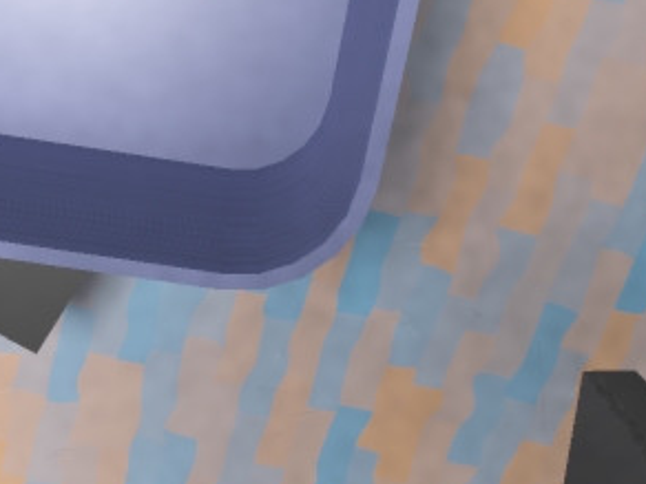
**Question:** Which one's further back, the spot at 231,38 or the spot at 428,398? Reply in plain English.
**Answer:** It's the spot at 428,398.

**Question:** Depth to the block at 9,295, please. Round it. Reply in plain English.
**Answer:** I'd say 23 cm.

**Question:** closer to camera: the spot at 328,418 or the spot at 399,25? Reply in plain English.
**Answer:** That would be the spot at 399,25.

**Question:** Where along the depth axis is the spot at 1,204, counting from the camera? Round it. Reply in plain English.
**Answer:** The spot at 1,204 sits about 19 cm away.

